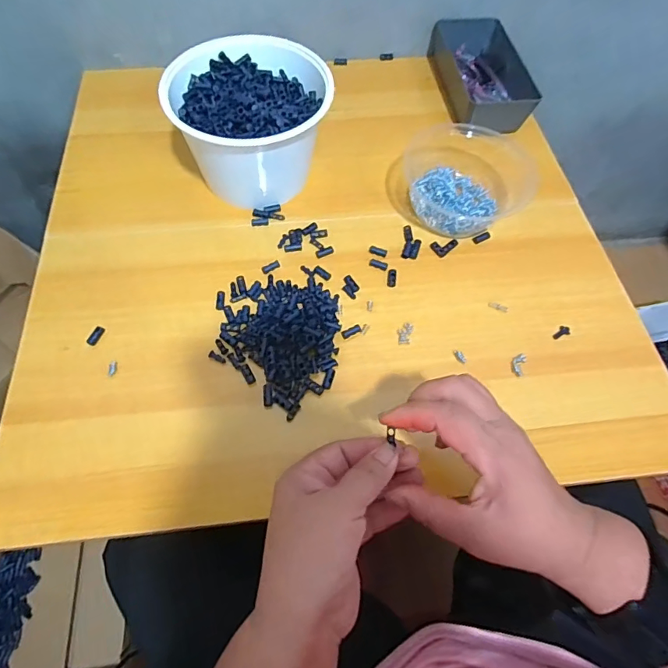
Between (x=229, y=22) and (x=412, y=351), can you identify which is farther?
(x=229, y=22)

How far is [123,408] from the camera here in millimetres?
404

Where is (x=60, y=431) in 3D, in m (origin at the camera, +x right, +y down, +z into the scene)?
(-0.225, 0.079, 0.383)

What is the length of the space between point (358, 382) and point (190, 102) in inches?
13.21

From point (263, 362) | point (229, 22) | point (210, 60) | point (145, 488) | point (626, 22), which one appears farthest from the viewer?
point (626, 22)

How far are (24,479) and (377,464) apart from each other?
0.911 ft

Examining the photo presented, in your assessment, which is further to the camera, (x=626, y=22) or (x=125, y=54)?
(x=626, y=22)

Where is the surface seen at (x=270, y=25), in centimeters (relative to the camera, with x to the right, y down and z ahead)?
(-8.5, -40.8, 59.1)

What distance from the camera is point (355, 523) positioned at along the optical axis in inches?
10.77

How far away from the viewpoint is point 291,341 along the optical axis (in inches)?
17.08

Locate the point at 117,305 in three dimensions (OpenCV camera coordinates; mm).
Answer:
(-213, -29, 451)

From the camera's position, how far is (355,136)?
57.8 cm

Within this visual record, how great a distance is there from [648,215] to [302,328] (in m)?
0.99

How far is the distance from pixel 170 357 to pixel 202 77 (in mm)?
298

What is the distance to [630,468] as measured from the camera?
415mm

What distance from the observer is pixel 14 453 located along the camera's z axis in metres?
0.37

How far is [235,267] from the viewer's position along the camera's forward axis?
0.48 metres

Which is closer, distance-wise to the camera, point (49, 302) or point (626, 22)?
point (49, 302)

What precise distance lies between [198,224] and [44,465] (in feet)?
0.90

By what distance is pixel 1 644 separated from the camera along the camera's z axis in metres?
0.71

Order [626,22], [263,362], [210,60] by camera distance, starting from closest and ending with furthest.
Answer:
[263,362] → [210,60] → [626,22]

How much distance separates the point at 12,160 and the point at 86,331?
1.596 feet

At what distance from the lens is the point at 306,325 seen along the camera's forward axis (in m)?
0.44
